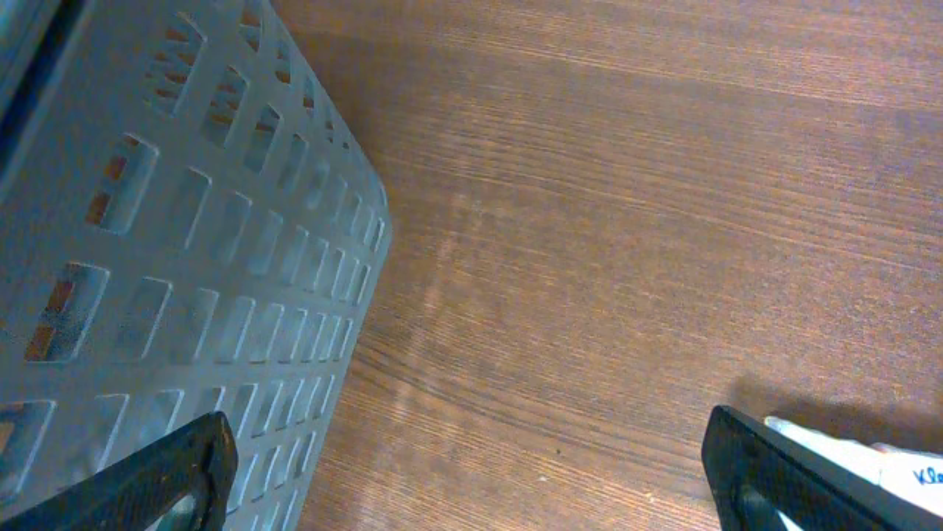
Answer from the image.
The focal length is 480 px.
* **lateral move to align with the grey slotted basket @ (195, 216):** Left 91mm.
* **tool tip to the grey slotted basket along axis:** 77mm.
* **gripper-frame up/down to the grey slotted basket:** Up 18mm.
